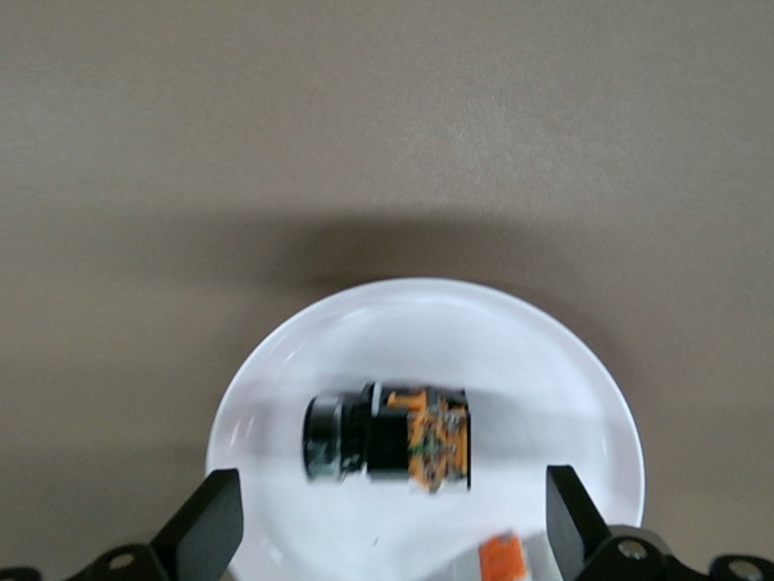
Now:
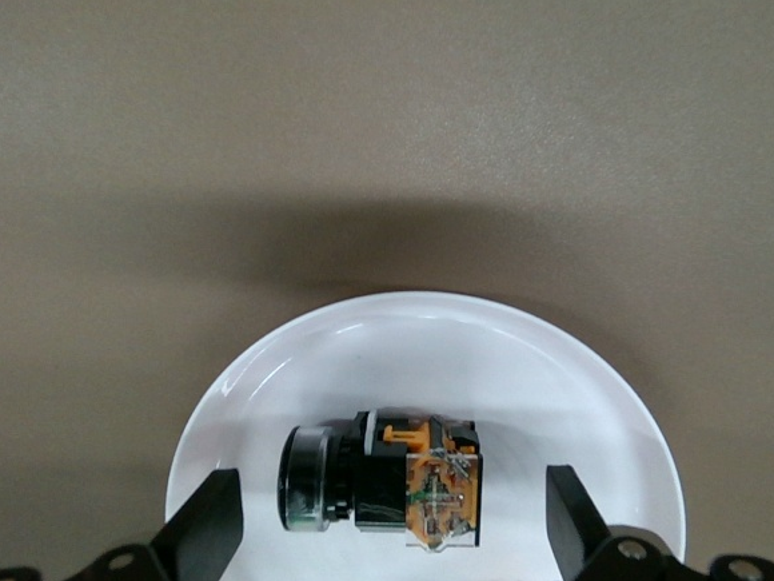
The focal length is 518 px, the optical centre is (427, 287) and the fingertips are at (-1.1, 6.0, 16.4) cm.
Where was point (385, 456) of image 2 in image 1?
[390, 417]
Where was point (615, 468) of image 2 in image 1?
[588, 430]
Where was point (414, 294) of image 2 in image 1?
[411, 281]
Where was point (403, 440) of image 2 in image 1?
[405, 403]
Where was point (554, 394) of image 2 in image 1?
[534, 367]
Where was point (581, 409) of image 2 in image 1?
[558, 380]
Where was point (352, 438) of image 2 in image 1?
[362, 403]
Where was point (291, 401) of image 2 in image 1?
[309, 376]
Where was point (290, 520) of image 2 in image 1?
[312, 474]
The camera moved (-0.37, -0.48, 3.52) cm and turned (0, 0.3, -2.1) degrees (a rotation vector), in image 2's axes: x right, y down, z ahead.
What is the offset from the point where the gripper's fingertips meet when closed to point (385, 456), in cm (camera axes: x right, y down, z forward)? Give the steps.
Same point in image 1: (390, 417)
Lens distortion: small
With the camera's turn undone = (390, 417) rotated by (0, -0.3, 2.1) degrees = (383, 416)
Parallax in y = 416 - 456 = -40 px
Pixels from centre = 416 - 287 = 129 px
Depth = (focal length * move down - pixels from centre * move ahead) / parallax = (518 * (-0.48) - 129 * 3.52) / (-40) = (-248.64 - 454.08) / (-40) = -702.72 / (-40) = 17.6 cm
Right of the camera = (x - centre x) * depth / focal length = (385 - 427) * 17.6 / 518 = -1.4 cm
Down from the camera = (y - centre y) * depth / focal length = (456 - 287) * 17.6 / 518 = 5.7 cm
Offset = (right, down, depth) - fingertips = (-1.4, 5.7, 17.6) - (-1.1, 6.0, 16.4) = (-0.3, -0.3, 1.2) cm
If I closed now, would that point be between the fingertips? maybe
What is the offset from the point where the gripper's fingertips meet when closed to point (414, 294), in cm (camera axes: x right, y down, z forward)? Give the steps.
Same point in image 1: (411, 281)
Lens distortion: small
With the camera's turn undone = (411, 281) rotated by (0, -0.3, 2.1) degrees = (409, 280)
Parallax in y = 280 - 294 = -14 px
Pixels from centre = 280 - 287 = -7 px
Depth = (focal length * move down - pixels from centre * move ahead) / parallax = (518 * (-0.48) - (-7) * 3.52) / (-14) = (-248.64 - (-24.64)) / (-14) = -224 / (-14) = 16.0 cm
Right of the camera = (x - centre x) * depth / focal length = (414 - 427) * 16.0 / 518 = -0.4 cm
Down from the camera = (y - centre y) * depth / focal length = (294 - 287) * 16.0 / 518 = 0.2 cm
Offset = (right, down, depth) - fingertips = (-0.4, 0.2, 16.0) - (-1.1, 6.0, 16.4) = (0.7, -5.8, -0.4) cm
If I closed now, would that point be between the fingertips? no
